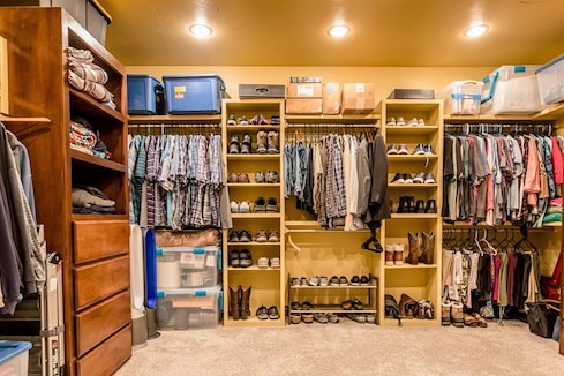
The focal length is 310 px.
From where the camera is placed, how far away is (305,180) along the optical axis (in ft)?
8.90

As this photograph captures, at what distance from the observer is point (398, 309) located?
278cm

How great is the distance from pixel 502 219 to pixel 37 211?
10.9 ft

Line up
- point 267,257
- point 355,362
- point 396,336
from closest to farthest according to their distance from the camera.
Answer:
point 355,362 → point 396,336 → point 267,257

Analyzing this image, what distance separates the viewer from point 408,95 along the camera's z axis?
107 inches

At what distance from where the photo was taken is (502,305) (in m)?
2.78

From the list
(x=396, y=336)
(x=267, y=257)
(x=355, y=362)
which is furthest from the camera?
(x=267, y=257)

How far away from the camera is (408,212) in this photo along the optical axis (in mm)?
2796

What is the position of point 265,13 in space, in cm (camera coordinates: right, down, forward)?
(-12, -122, 212)

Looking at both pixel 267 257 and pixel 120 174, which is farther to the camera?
pixel 267 257

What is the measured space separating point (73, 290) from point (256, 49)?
223 centimetres

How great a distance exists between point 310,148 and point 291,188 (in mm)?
402

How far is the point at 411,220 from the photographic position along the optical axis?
3055mm

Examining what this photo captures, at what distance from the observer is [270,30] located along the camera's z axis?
7.71 ft

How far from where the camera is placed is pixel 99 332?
1695 mm

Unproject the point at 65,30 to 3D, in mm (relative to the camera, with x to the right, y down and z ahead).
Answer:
(-1076, -781, 1484)

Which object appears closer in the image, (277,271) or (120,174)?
(120,174)

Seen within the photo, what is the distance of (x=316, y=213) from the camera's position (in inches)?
110

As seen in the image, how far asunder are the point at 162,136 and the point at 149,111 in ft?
0.78

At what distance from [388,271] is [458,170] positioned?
1188mm

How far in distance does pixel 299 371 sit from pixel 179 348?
91 cm

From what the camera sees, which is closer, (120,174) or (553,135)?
(120,174)

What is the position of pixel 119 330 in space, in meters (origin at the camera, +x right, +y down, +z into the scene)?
(-1.01, 0.88, 1.91)
